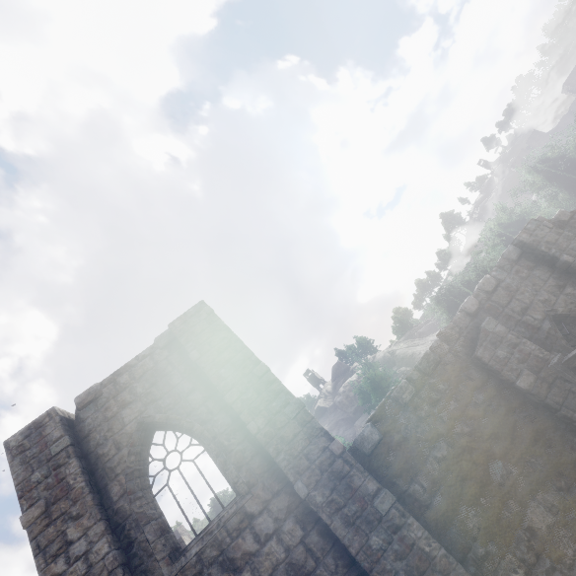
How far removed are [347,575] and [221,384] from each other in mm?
4735

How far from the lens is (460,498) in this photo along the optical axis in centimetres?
651

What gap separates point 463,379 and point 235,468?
6020 millimetres

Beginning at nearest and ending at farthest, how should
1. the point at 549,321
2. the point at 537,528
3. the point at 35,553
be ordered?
the point at 537,528, the point at 35,553, the point at 549,321

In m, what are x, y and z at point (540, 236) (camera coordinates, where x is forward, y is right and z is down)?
(10.03, 8.23, -1.67)

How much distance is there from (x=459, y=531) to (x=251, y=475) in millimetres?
4421

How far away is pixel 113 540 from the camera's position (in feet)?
21.8

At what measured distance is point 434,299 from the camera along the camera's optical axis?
140 ft

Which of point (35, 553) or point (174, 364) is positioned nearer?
point (35, 553)

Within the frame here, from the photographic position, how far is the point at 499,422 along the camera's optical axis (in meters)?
7.27

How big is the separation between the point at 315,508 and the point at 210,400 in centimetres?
358

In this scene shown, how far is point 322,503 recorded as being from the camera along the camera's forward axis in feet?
21.2

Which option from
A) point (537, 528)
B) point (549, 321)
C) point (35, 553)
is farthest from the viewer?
point (549, 321)

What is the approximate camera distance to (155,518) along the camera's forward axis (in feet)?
23.3

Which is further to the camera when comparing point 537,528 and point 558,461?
point 558,461

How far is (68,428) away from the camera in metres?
8.29

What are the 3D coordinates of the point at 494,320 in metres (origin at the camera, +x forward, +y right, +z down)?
(8.47, 5.66, 0.89)

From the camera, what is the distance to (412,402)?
7748 mm

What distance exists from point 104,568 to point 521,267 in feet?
42.8

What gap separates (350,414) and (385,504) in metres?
70.7

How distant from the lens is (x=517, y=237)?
1012cm

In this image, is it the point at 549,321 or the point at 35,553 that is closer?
the point at 35,553

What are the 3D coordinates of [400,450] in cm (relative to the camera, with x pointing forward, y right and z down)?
(716, 260, 373)
